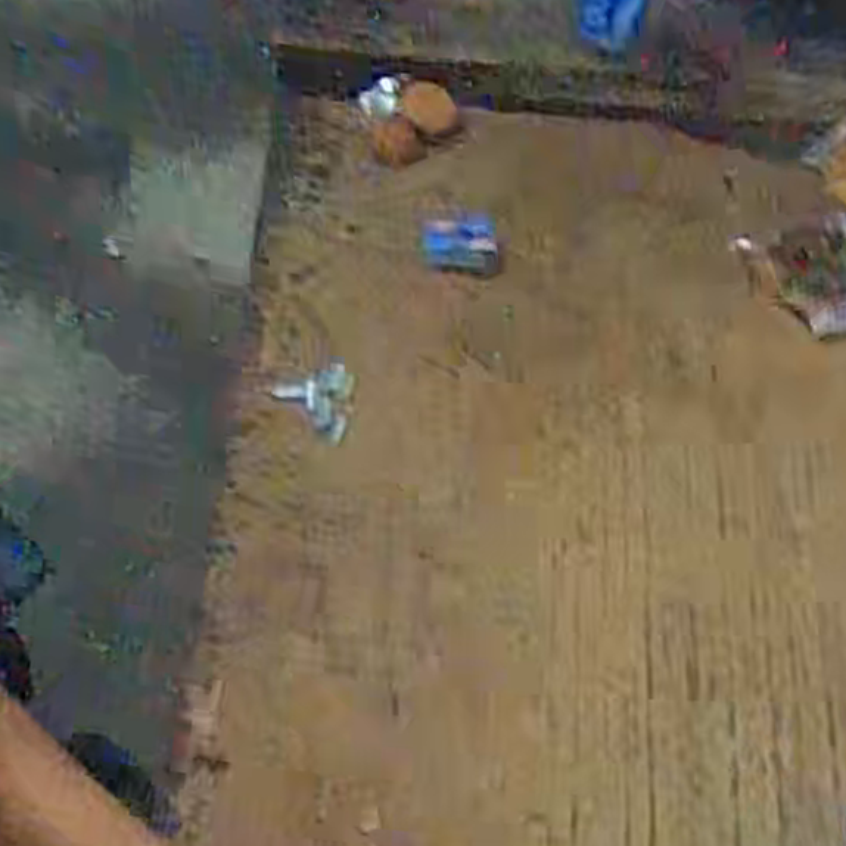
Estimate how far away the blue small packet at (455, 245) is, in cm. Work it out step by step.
Edge pixels: (421, 244), (498, 244)
Real span ≈ 6.9 cm
Span in pixels = 498 - 421 = 77 px
Focal length ≈ 1170 px
Depth = focal length · real span / span in pixels = 1170 · 6.9 / 77 = 104.8 cm
